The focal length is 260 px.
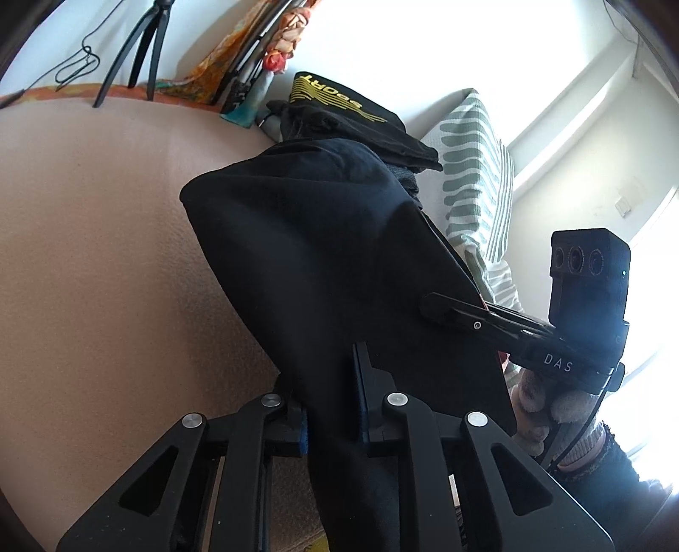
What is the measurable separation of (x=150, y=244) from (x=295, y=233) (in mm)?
135

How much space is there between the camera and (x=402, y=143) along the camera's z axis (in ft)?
1.205

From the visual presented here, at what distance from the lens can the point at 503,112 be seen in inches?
27.20

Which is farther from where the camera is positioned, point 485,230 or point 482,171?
point 485,230

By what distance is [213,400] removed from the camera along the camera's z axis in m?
0.144

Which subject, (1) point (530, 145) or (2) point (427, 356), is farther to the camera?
(1) point (530, 145)

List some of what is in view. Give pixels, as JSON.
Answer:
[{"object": "pants", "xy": [331, 263]}]

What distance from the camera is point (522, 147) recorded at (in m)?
0.868

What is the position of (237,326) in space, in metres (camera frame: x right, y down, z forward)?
(-0.075, 0.037, 0.187)

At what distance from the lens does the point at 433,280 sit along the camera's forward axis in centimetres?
17.3

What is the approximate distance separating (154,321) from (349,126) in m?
0.303

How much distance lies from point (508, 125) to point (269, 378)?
119.6 cm

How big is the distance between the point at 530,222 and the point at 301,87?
1.327 metres

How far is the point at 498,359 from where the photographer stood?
0.138 metres

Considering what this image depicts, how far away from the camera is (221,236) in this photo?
0.351ft

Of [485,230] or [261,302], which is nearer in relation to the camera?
[261,302]

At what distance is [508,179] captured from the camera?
0.847m

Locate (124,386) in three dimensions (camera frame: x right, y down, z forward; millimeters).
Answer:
(-128, 66, 109)
